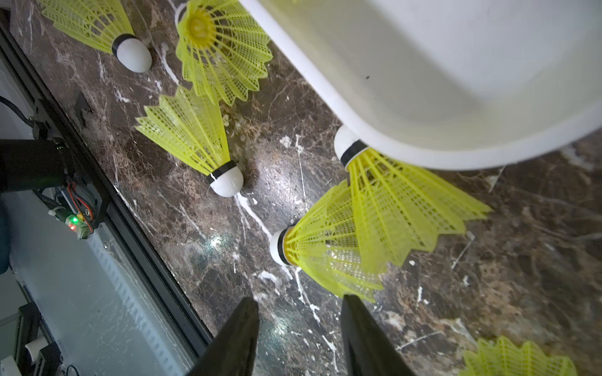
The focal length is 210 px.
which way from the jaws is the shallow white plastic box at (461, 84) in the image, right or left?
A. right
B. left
A
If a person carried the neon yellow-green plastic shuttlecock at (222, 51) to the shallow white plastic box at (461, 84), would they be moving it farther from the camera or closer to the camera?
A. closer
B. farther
A
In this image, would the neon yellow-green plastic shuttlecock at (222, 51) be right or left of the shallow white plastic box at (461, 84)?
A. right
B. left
B
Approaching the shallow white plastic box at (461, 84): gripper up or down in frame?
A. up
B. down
A
